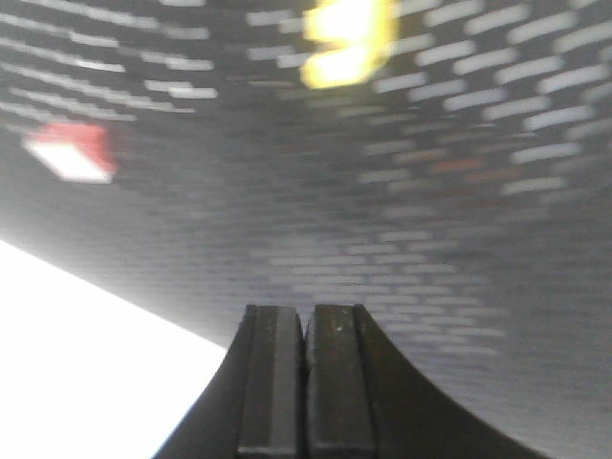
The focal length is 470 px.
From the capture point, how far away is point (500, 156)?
0.212 meters

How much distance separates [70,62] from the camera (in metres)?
0.297

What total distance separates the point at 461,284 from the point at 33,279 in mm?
406

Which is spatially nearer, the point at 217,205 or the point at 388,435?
the point at 388,435

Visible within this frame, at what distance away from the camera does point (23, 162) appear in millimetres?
384

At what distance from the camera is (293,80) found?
0.237m

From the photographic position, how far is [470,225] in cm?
23.6

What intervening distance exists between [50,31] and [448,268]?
274 mm

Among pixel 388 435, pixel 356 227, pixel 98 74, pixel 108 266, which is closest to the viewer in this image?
pixel 388 435

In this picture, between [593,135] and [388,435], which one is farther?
[593,135]

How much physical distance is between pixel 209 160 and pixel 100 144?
92 millimetres

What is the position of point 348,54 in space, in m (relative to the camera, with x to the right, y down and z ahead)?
(0.017, -0.064, 0.189)

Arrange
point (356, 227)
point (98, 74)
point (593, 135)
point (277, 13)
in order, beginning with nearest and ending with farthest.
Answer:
point (593, 135) → point (277, 13) → point (356, 227) → point (98, 74)

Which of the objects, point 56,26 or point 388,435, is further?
point 56,26

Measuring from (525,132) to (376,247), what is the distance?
0.101 metres

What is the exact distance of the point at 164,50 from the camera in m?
0.261

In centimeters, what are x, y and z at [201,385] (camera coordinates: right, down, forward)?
(-8.7, 14.5, 39.9)

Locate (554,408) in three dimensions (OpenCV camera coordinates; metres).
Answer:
(0.144, 0.113, 0.276)

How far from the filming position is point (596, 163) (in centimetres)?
19.6

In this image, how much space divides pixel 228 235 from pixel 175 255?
0.064m

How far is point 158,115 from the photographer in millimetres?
289

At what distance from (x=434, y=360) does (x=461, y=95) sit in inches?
6.76

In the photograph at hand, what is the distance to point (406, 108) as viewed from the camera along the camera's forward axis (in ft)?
0.720
